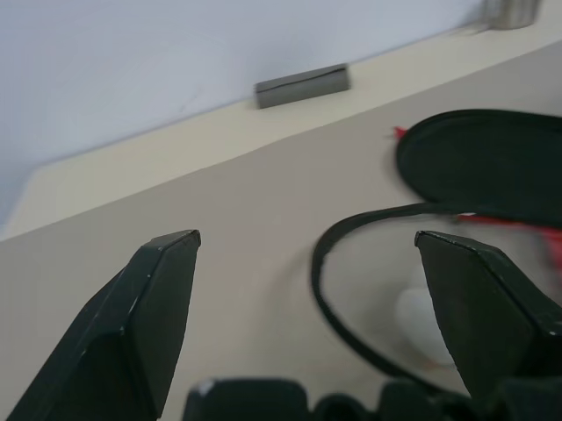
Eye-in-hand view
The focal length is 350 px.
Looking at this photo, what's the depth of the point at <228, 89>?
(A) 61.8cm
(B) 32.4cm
(A)
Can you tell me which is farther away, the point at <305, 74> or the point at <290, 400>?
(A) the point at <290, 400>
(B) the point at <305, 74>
(B)
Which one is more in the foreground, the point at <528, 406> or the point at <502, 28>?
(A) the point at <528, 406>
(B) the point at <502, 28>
(A)
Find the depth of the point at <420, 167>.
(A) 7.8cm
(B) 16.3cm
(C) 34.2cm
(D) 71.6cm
(C)
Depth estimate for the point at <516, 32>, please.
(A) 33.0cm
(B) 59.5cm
(B)
